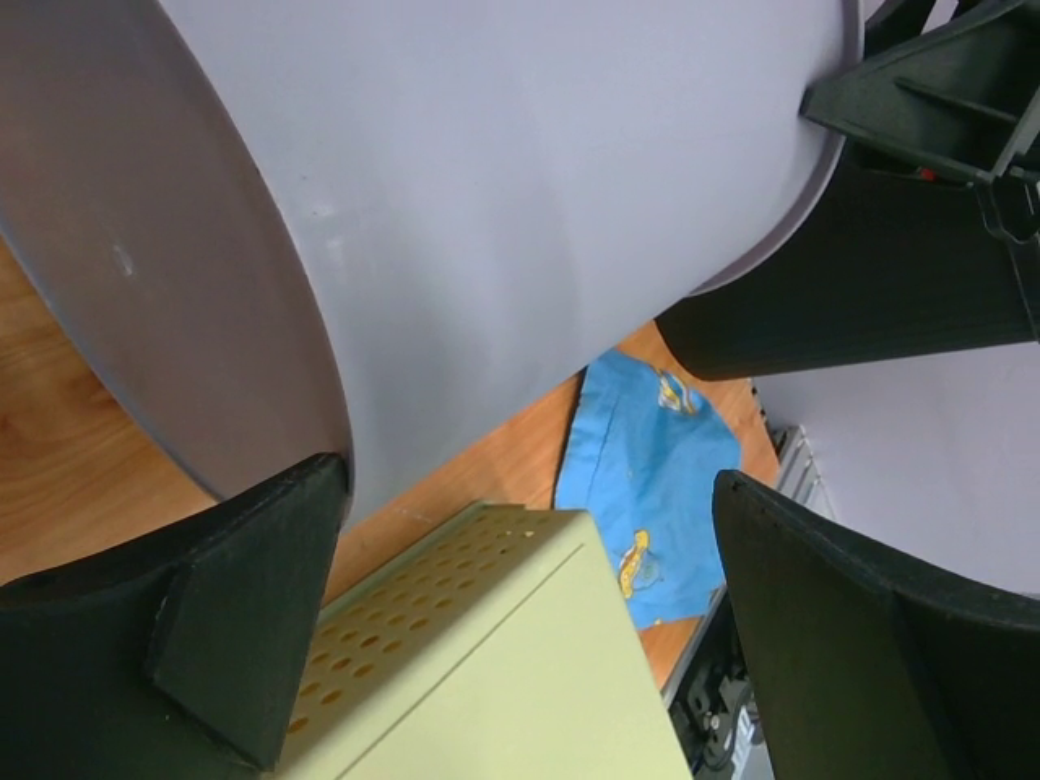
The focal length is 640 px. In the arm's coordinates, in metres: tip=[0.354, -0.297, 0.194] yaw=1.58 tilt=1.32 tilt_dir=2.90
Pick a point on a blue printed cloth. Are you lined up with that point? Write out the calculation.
Blue printed cloth: at (647, 446)
Spot straight below the gripper: (230, 531)
Offset right in the picture: about 0.291 m
Offset up in the picture: about 0.097 m
Picture right, in the arm's axes = (cos(yaw), sin(yaw)) = (cos(1.58), sin(1.58)) = (-0.009, 1.000)
Picture up, in the arm's axes = (-sin(yaw), cos(yaw)) = (-1.000, -0.009)
Move = offset right * picture right + offset up * picture up = 0.291 * (-0.009, 1.000) + 0.097 * (-1.000, -0.009) = (-0.100, 0.290) m
Target = tip + move = (0.354, -0.297) + (-0.100, 0.290) = (0.254, -0.007) m
Length of the move = sqrt((-0.100)^2 + 0.290^2) = 0.307 m
Lined up (within 0.02 m)? 0.307 >= 0.02, so no
